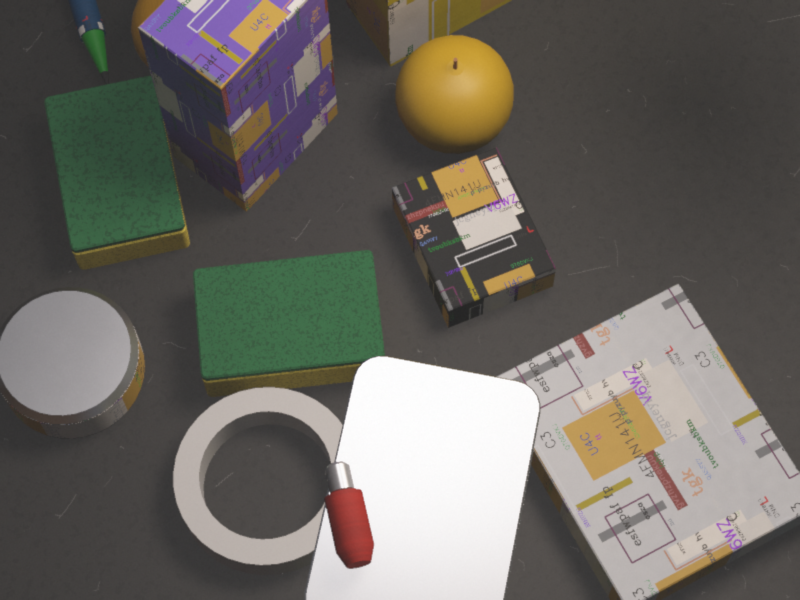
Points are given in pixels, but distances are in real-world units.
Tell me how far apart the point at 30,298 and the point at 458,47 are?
0.29 metres

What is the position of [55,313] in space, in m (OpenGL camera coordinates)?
(-0.201, -0.008, -1.115)

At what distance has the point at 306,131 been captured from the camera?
117.5 cm

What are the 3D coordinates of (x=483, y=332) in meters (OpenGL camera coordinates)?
(0.050, -0.019, -1.145)

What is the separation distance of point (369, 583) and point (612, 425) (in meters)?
0.32

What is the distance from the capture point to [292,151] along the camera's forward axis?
117.6 centimetres

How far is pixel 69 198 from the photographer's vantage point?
114.6 centimetres

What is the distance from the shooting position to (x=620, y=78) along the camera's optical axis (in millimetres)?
1208

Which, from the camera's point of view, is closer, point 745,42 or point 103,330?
point 103,330

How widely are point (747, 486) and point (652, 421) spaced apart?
0.06 m

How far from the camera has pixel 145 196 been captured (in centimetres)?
114.5

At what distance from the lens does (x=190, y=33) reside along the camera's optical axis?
3.414ft

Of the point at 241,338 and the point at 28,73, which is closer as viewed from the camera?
the point at 241,338

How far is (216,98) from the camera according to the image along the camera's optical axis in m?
1.05

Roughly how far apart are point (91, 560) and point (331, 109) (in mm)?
313

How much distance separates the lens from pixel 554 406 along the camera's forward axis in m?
1.09

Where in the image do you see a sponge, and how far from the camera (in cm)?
(116, 173), 115.1 cm

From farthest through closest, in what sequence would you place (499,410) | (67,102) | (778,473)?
(67,102) > (778,473) > (499,410)

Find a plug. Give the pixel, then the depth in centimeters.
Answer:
(348, 517), 79.9 centimeters
